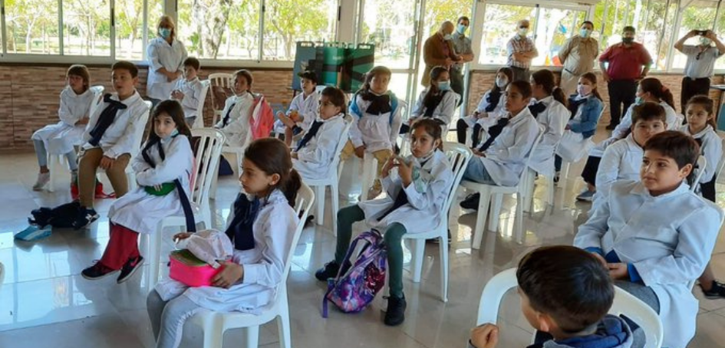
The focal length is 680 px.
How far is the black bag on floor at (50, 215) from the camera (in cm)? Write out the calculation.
Edge pixels: (28, 222), (79, 212)
Real span: about 30.3 cm
Span in the image = sqrt((79 - 28)^2 + (222 - 212)^2) = 52 px
Distance from the camera = focal length * real span / span in the image = 680 * 30.3 / 52 = 396.2 cm
